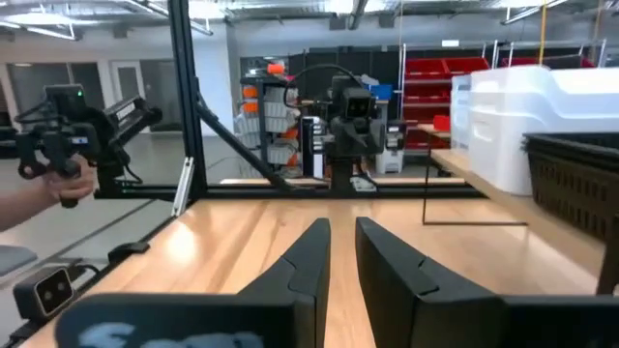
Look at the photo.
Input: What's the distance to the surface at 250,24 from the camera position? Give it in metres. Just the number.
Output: 4.688
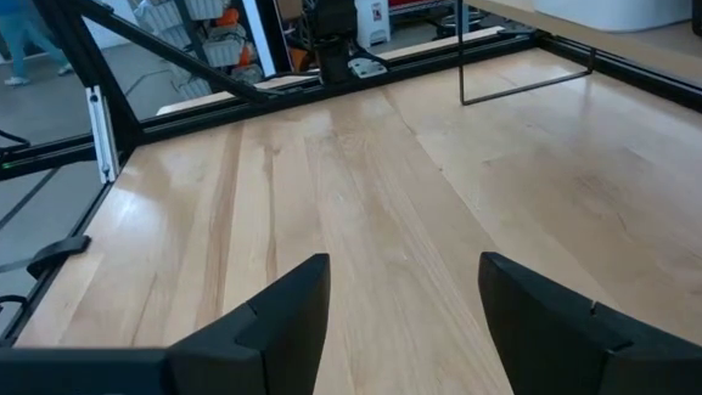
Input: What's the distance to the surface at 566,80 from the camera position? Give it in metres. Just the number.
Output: 0.552
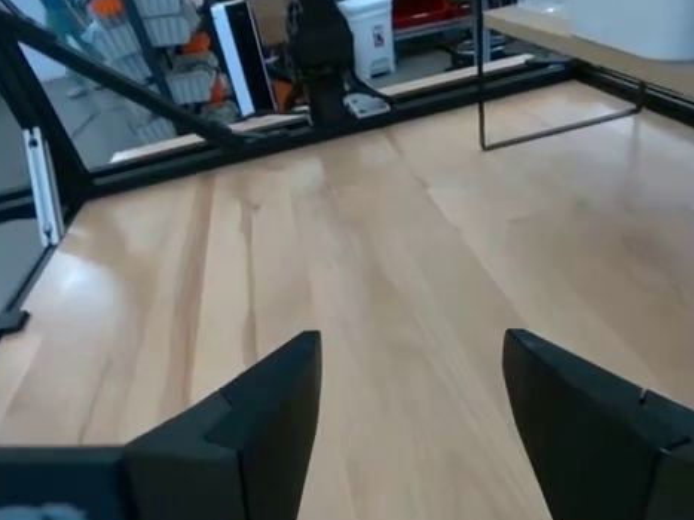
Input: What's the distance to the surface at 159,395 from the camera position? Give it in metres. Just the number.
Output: 0.335
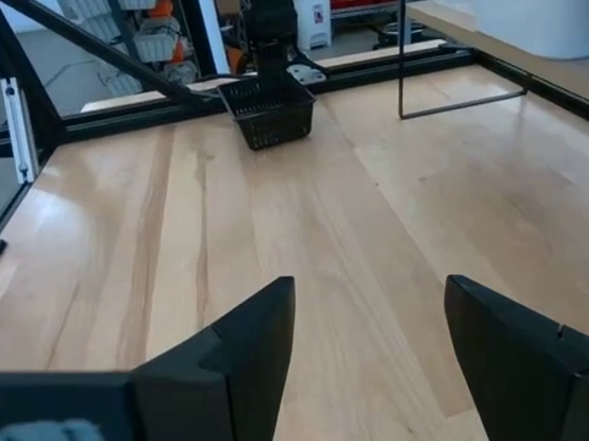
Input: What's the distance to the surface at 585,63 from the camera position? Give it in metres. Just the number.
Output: 0.247
